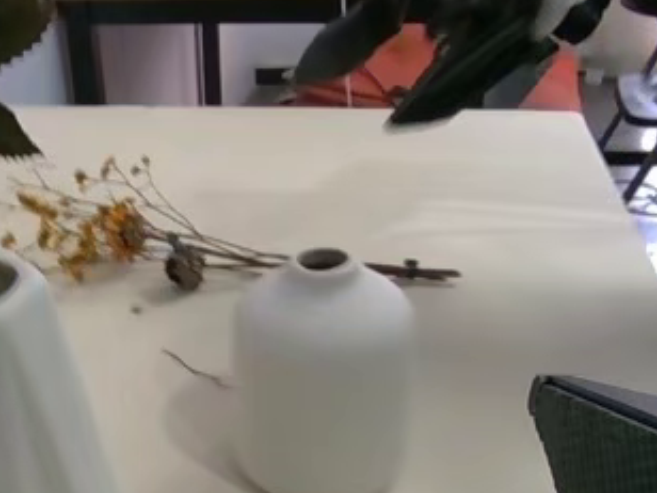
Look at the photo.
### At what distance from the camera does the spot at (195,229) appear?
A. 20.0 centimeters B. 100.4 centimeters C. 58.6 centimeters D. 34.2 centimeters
C

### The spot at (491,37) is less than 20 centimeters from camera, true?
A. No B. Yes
A

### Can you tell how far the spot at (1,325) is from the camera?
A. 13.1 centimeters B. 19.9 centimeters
B

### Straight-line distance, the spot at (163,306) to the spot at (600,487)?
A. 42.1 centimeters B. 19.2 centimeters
A

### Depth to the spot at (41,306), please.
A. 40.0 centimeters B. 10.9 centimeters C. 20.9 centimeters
C

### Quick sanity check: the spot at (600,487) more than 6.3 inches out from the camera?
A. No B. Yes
A

